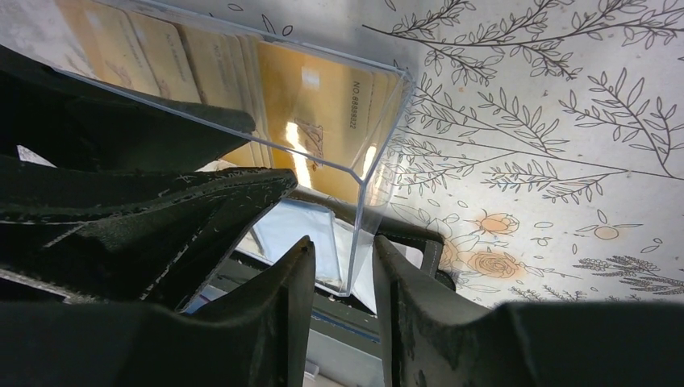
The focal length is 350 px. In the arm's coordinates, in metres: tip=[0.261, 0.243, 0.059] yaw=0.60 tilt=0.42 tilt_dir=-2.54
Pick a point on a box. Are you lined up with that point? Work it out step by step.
Box: pixel (162, 54)
Spot straight below the gripper: (382, 166)
Offset right in the image ≈ -0.122 m
Offset up in the image ≈ 0.038 m
Image right, in the arm's axes = (cos(yaw), sin(yaw)) = (cos(0.60), sin(0.60)) = (0.825, 0.565)
Image up, in the arm's axes = (-sin(yaw), cos(yaw)) = (-0.565, 0.825)
Move = offset right × image right + offset up × image up = -0.122 × (0.825, 0.565) + 0.038 × (-0.565, 0.825) = (-0.122, -0.038) m
New position = tip + move = (0.261, 0.243) + (-0.122, -0.038) = (0.139, 0.205) m
Length of the move = √((-0.122)² + (-0.038)²) = 0.128 m
Lined up (within 0.02 m)? 0.128 ≥ 0.02, so no
